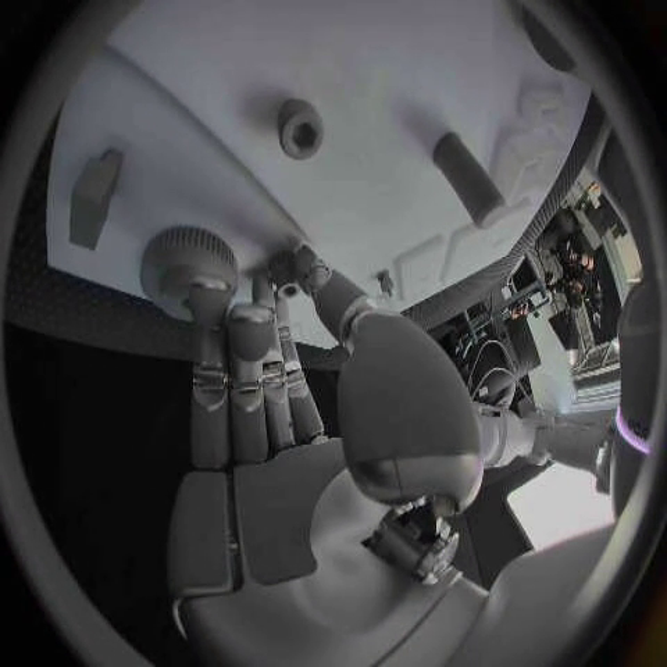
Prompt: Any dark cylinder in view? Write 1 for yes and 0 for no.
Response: 1

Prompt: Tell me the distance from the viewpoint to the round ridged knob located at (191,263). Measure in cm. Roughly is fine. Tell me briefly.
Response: I'd estimate 7 cm.

